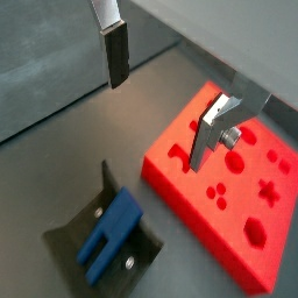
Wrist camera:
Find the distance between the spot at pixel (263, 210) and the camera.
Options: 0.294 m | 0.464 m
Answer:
0.294 m
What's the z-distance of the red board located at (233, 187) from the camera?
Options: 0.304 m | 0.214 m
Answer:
0.304 m
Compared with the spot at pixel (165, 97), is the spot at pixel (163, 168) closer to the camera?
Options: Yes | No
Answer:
Yes
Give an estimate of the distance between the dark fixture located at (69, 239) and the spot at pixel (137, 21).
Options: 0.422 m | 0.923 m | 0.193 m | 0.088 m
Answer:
0.422 m
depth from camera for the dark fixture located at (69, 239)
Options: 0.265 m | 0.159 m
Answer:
0.265 m
